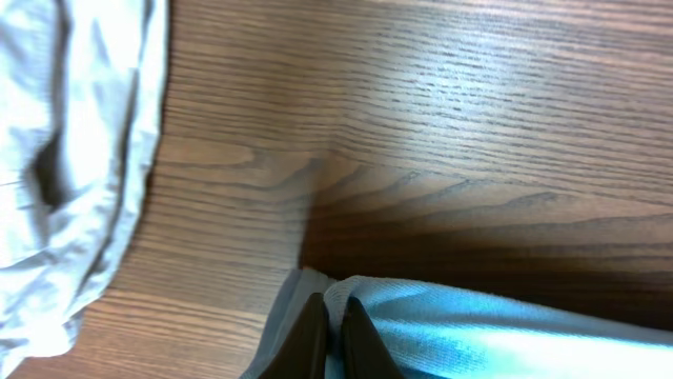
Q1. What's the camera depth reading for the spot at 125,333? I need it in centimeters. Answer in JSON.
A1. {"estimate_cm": 26.7}

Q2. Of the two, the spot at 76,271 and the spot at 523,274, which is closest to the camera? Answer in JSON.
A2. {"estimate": "spot at 76,271"}

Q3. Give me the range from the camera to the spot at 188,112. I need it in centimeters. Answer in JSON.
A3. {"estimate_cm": 20.9}

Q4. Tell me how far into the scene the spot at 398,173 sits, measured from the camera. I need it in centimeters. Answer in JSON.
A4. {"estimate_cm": 21.0}

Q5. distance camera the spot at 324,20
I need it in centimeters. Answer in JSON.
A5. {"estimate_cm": 18.7}

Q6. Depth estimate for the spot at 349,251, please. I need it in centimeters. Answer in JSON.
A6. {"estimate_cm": 22.9}

